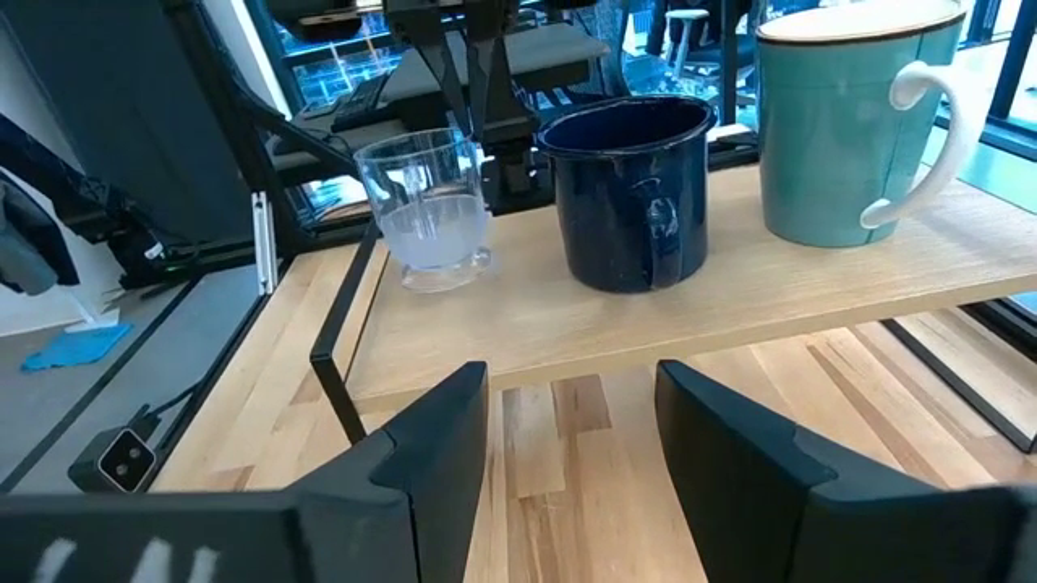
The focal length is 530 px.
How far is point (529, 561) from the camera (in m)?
0.344
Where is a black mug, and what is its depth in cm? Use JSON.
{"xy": [632, 187], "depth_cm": 26.6}
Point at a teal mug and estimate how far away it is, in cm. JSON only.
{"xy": [843, 120], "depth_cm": 26.7}
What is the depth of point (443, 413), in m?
0.079
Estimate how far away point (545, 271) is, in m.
0.355
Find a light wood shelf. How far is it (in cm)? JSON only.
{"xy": [681, 316], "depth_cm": 28.6}
